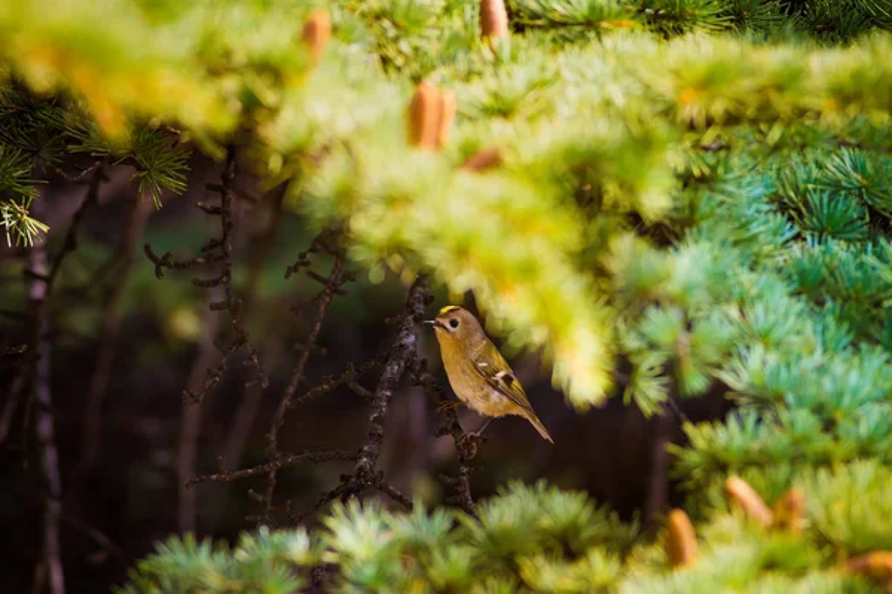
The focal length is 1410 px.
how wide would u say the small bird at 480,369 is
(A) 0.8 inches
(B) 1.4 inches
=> (B) 1.4 inches
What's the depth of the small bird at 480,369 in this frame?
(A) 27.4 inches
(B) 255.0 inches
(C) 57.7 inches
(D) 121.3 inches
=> (A) 27.4 inches
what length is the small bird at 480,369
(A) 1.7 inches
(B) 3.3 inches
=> (B) 3.3 inches
